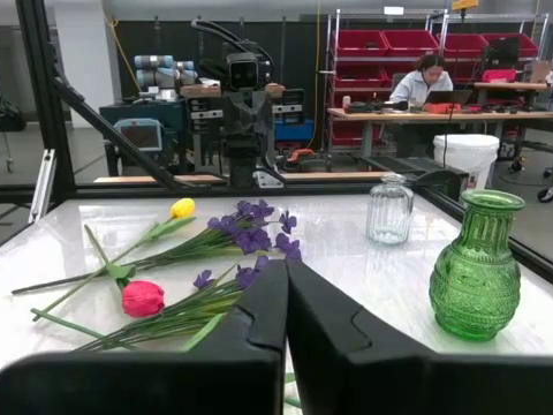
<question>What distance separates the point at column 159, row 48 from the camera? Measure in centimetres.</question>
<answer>440.8 centimetres</answer>
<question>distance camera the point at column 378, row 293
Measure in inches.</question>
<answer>17.3 inches</answer>
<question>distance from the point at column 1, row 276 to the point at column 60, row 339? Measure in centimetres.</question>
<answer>17.5 centimetres</answer>
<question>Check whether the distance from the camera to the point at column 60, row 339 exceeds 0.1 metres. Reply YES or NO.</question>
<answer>YES</answer>
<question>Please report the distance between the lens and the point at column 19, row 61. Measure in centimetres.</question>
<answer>403.7 centimetres</answer>
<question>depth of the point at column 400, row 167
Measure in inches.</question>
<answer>94.7 inches</answer>
